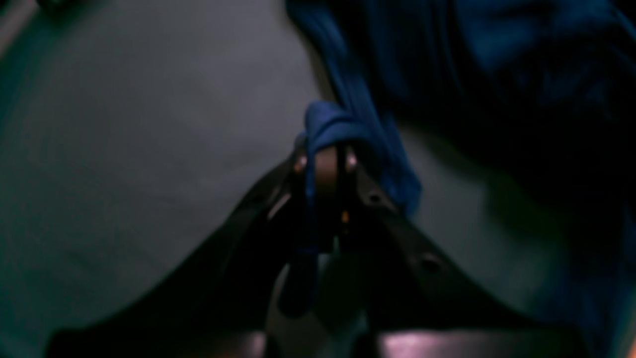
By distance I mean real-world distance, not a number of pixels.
The distance from point (144, 81) to point (278, 49) is 111 millimetres.
Seen from the camera, point (278, 49) lies at a depth of 226 millimetres.
Relative to the camera, point (497, 54) sits at a depth of 195 millimetres.
From the lens, point (17, 314) is about 195 millimetres away.
The straight-line distance between point (212, 155) and point (17, 314) is 186 millimetres.
In this image, the depth of point (346, 92) is roughly 199 millimetres.
